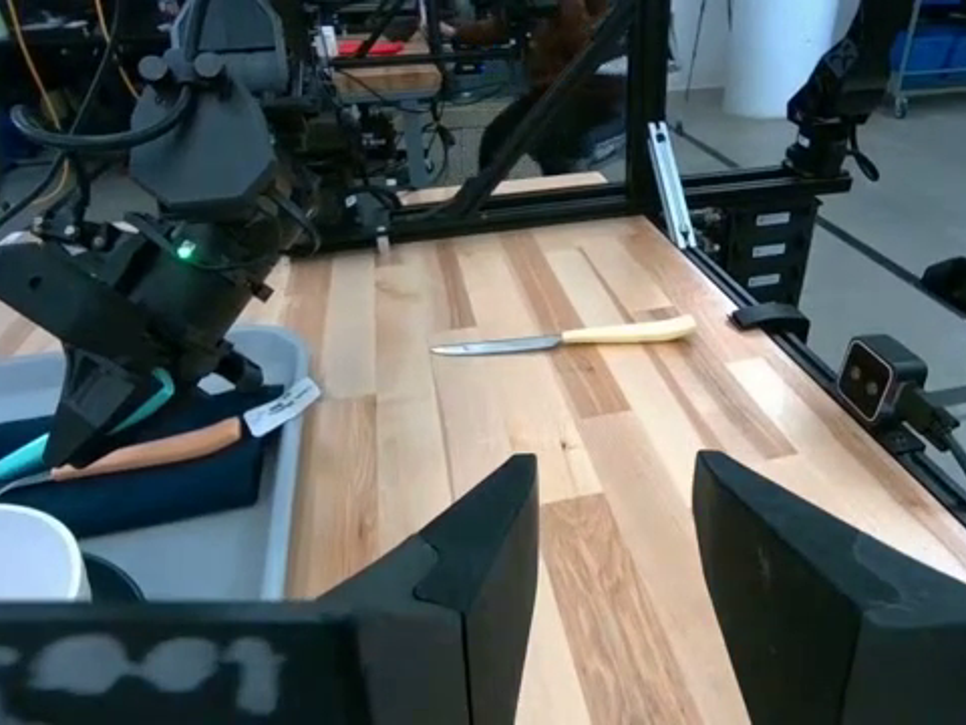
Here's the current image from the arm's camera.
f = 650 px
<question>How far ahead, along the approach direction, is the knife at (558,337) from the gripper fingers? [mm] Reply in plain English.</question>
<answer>In the gripper's forward direction, the gap from the tips to the knife at (558,337) measures 422 millimeters.</answer>
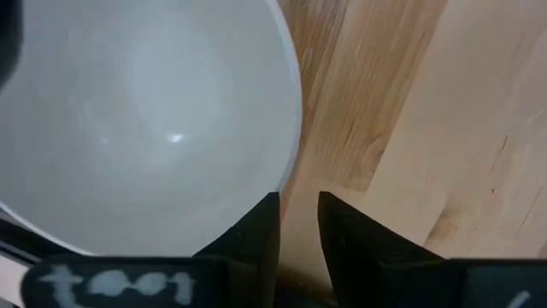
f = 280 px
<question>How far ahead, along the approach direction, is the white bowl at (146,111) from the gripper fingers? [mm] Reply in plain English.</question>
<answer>In the gripper's forward direction, the gap from the tips to the white bowl at (146,111) measures 81 millimeters.</answer>
